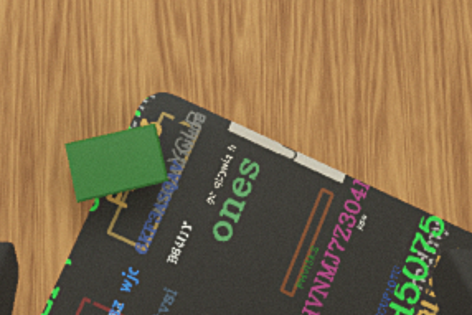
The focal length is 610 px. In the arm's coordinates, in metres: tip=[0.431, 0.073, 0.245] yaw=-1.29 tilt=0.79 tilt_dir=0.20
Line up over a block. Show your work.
Block: at (116, 162)
Where the gripper would land if lowered vertically: (154, 196)
Offset right in the image ≈ -0.020 m
Offset up in the image ≈ 0.017 m
Image right, in the arm's axes = (cos(yaw), sin(yaw)) = (cos(-1.29), sin(-1.29)) = (0.277, -0.961)
Image up, in the arm's axes = (-sin(yaw), cos(yaw)) = (0.961, 0.277)
Move = offset right × image right + offset up × image up = -0.020 × (0.277, -0.961) + 0.017 × (0.961, 0.277) = (0.011, 0.024) m
Target = tip + move = (0.431, 0.073) + (0.011, 0.024) = (0.442, 0.097) m
Distance to move = √(0.011² + 0.024²) = 0.026 m
Lined up to begin with (within 0.02 m)? 0.026 ≥ 0.02, so no
